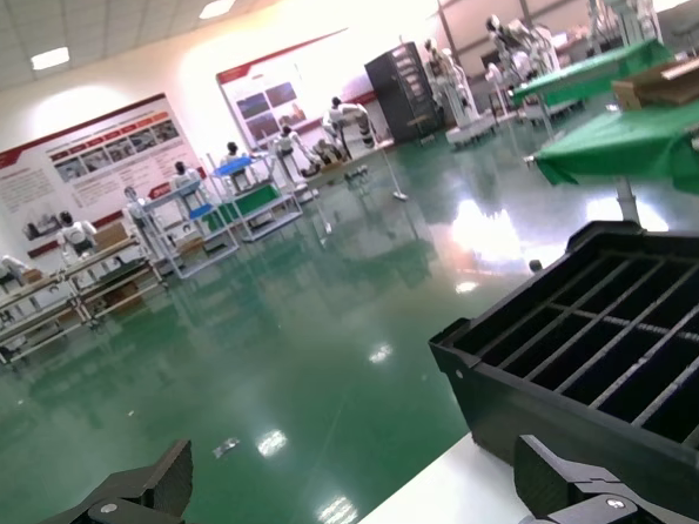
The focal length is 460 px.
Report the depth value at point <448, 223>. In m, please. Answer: 4.068 metres
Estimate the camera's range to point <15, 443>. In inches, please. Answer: 137.8 inches
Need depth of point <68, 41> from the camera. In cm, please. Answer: 583.9 centimetres
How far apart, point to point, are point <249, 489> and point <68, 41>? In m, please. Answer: 6.325 metres
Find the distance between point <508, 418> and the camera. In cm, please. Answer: 49.1 centimetres
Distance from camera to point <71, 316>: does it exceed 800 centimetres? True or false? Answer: false
